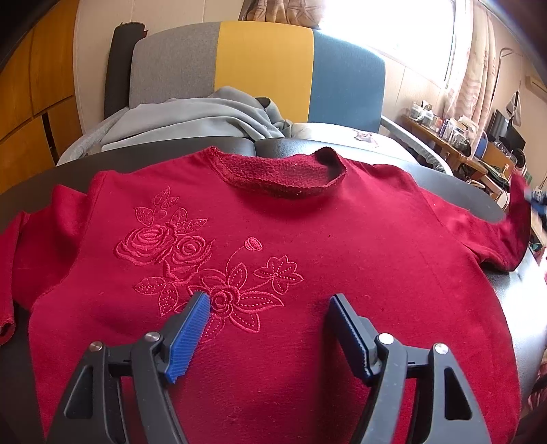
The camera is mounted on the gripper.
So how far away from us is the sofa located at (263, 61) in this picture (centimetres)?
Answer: 58.8
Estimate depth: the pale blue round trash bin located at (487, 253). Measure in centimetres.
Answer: no pale blue round trash bin in this image
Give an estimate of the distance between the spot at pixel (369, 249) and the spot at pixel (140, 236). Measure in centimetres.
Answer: 16.4
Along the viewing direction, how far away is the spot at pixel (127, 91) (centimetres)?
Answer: 58.7
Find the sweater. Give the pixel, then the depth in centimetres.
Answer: (273, 246), 13.3 centimeters
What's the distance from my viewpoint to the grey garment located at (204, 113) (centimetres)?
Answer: 51.3
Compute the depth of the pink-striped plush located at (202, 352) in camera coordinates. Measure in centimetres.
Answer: pink-striped plush not visible
